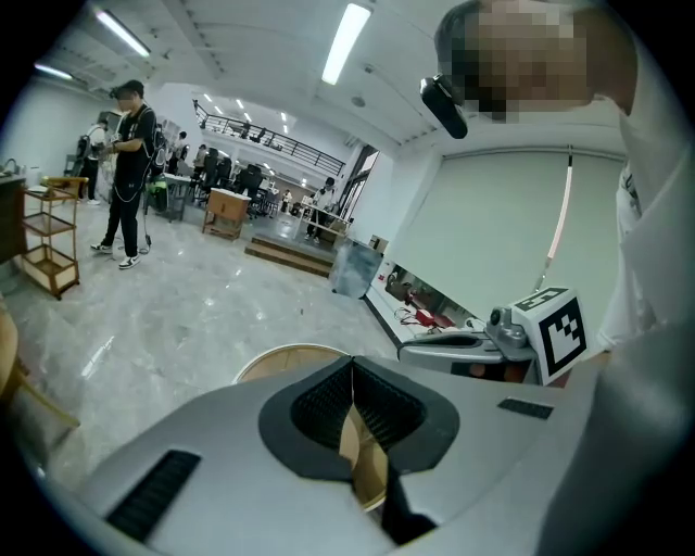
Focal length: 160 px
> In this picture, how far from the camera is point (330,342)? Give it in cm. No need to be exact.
137
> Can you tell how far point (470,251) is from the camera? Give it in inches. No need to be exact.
56
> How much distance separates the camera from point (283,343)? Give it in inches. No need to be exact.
44
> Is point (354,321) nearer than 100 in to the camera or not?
yes
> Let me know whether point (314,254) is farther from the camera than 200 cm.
yes
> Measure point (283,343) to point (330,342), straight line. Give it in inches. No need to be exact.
16
